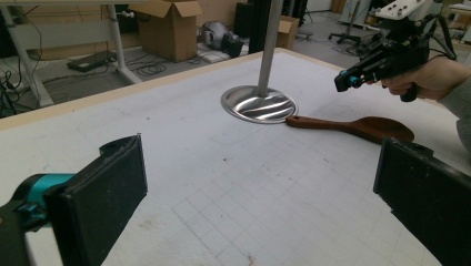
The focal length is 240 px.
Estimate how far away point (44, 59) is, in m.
2.083
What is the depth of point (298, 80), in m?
0.592
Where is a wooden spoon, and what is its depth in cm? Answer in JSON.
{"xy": [371, 128], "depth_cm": 41.6}
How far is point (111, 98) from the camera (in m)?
0.440
